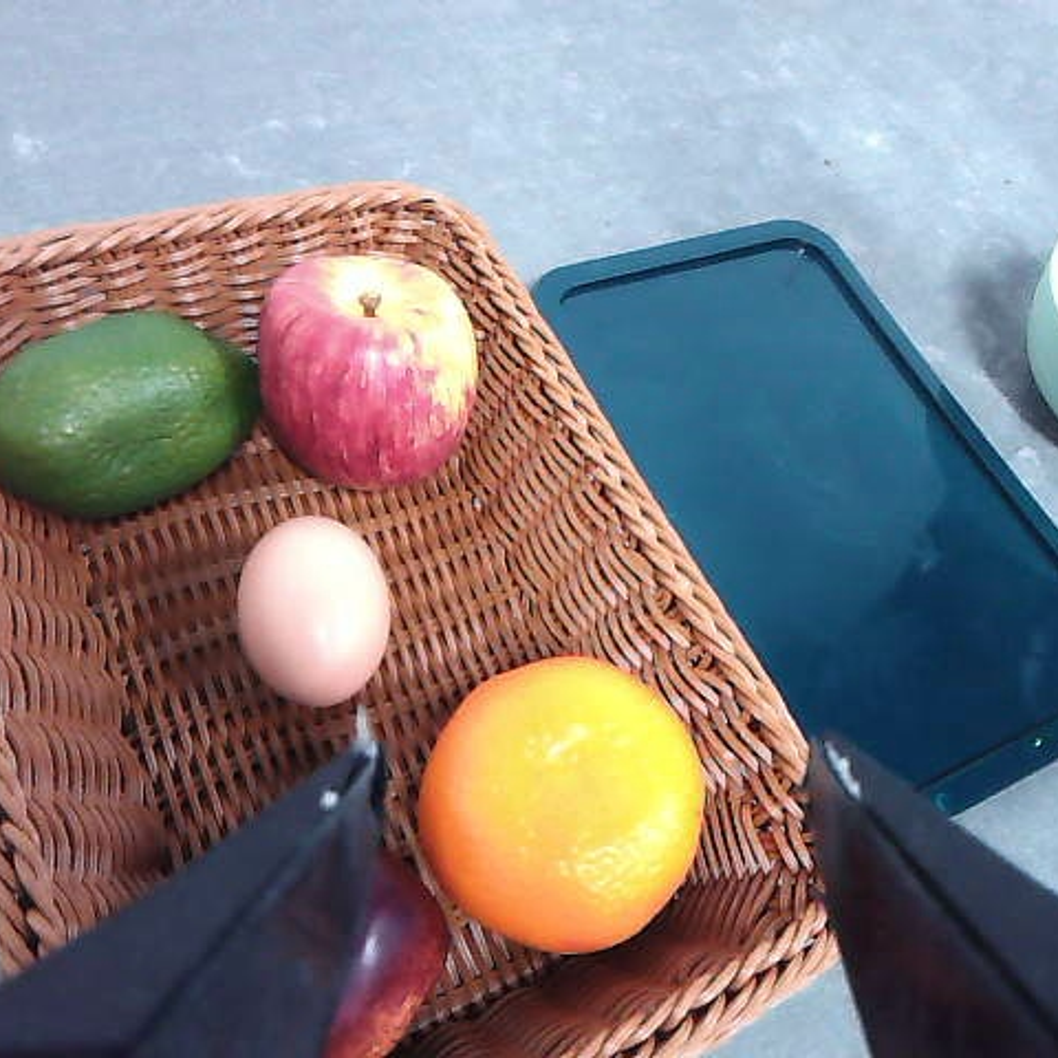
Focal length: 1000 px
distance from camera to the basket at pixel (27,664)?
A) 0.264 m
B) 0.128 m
A
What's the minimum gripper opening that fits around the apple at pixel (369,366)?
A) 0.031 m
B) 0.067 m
B
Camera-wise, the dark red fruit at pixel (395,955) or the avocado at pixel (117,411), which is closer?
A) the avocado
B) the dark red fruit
B
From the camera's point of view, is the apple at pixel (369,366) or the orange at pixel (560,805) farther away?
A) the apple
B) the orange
A
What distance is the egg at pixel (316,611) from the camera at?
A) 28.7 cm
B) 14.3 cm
A
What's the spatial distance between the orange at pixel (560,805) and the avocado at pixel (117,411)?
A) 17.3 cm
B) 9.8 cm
A
